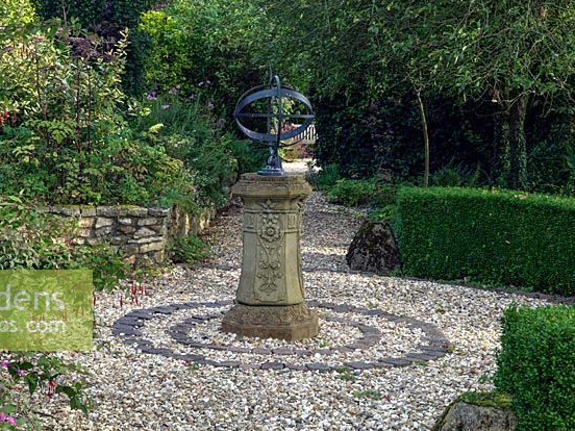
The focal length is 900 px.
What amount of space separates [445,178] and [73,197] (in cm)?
651

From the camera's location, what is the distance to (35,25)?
3769 mm

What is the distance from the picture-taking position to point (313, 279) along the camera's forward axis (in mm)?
8697

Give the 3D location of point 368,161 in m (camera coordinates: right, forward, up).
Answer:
(1.43, 16.12, 0.95)

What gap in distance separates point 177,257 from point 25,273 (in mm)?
5875

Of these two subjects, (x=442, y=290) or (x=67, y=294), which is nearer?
(x=67, y=294)

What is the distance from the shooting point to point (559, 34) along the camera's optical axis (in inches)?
363

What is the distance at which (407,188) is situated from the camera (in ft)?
31.3

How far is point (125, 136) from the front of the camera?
29.8 ft

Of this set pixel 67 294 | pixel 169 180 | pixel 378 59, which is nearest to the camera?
pixel 67 294

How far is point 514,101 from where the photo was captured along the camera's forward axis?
10611mm

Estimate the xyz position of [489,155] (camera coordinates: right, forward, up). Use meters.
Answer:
(3.08, 13.90, 0.92)

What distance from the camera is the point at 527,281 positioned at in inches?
334

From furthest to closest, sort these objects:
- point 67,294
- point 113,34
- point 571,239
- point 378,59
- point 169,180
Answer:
point 113,34 → point 378,59 → point 169,180 → point 571,239 → point 67,294

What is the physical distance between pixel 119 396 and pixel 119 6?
10.6m

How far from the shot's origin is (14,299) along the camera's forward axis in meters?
3.72

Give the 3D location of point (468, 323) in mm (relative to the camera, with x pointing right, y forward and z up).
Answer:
(1413, 7106, -844)

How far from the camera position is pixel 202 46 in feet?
53.9

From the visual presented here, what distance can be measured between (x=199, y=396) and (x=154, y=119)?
7.75 metres

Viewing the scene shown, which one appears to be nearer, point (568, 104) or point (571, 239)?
point (571, 239)

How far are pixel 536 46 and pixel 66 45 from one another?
4842mm

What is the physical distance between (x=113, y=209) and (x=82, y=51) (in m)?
2.87

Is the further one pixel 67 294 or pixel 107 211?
pixel 107 211
